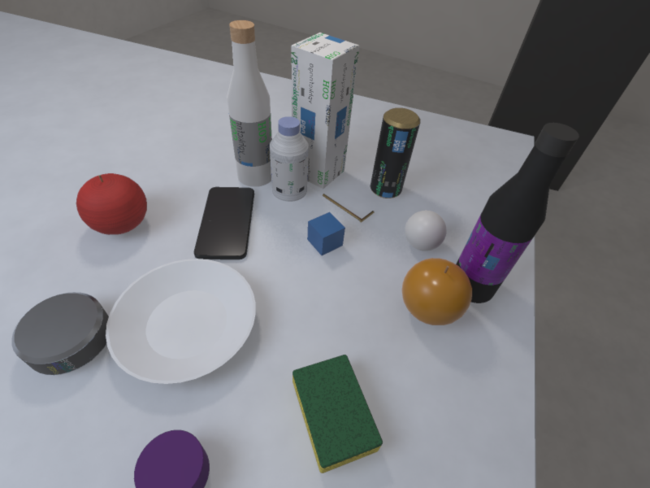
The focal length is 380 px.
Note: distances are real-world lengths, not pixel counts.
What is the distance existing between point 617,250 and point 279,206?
1601mm

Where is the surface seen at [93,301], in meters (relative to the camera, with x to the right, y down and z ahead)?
(-0.255, 0.063, 0.420)

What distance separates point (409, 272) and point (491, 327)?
0.414 feet

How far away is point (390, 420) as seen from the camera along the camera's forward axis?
0.388 meters

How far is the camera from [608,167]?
1.967m

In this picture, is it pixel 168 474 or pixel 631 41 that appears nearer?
pixel 168 474

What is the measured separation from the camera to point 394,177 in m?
0.584

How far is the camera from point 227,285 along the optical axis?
47.1cm

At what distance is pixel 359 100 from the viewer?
838 millimetres

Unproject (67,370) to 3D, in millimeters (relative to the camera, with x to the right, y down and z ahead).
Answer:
(-266, 130, 393)

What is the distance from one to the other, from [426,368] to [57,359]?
1.257 ft

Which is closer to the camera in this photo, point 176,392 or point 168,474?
point 168,474

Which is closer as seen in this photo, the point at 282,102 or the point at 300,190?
the point at 300,190

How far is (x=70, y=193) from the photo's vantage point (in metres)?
0.582

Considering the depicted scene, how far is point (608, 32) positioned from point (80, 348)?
1786 millimetres

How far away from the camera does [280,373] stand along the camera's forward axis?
1.356ft

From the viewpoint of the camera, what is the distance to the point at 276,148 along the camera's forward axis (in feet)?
1.772
